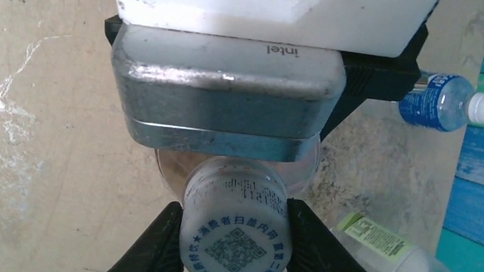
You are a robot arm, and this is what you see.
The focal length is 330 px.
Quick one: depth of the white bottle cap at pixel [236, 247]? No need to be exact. 3 inches
